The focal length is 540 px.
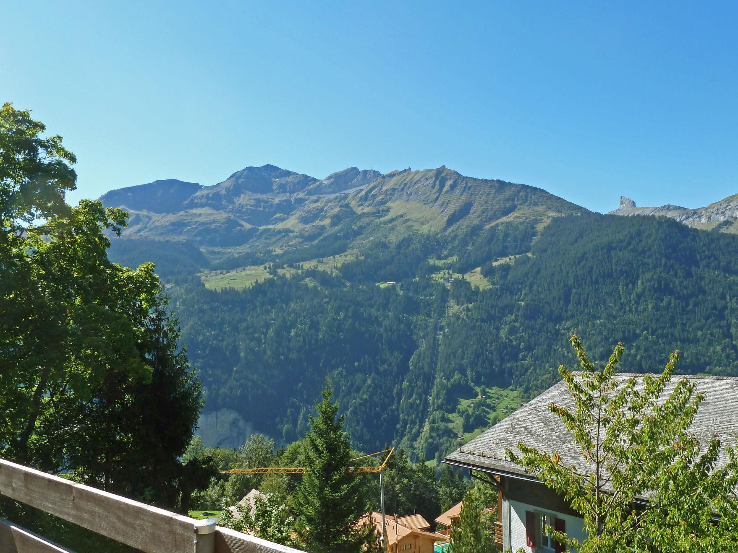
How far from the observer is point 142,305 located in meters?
22.5

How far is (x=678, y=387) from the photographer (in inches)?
296

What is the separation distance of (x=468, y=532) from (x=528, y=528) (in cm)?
1698

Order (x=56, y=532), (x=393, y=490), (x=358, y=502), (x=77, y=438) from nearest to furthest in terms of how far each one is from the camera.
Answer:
(x=56, y=532)
(x=77, y=438)
(x=358, y=502)
(x=393, y=490)

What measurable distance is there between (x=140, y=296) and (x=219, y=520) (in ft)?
31.5

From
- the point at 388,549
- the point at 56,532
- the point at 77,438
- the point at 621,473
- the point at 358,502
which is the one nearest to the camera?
the point at 621,473

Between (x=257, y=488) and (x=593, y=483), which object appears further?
(x=257, y=488)

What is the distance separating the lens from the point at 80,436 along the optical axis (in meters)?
19.4

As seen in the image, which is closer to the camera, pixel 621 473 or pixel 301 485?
pixel 621 473

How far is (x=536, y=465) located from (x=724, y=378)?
10.8m

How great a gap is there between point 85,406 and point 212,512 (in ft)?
39.8

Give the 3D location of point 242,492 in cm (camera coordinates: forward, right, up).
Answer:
(6286, -1443, -2471)

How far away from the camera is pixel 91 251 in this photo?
19.4m

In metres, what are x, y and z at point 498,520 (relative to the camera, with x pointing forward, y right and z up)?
(47.32, 11.37, -21.44)

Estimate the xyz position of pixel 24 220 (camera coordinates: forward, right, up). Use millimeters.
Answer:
(18061, -11119, 1807)

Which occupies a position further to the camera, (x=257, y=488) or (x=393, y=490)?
(x=393, y=490)

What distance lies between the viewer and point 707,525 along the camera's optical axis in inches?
286

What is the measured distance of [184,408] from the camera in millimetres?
21269

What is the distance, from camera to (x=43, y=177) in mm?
17997

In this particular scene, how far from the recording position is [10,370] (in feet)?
52.6

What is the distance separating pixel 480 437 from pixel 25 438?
1474 centimetres

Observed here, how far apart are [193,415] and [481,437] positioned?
11335 millimetres

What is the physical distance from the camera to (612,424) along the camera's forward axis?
767 centimetres
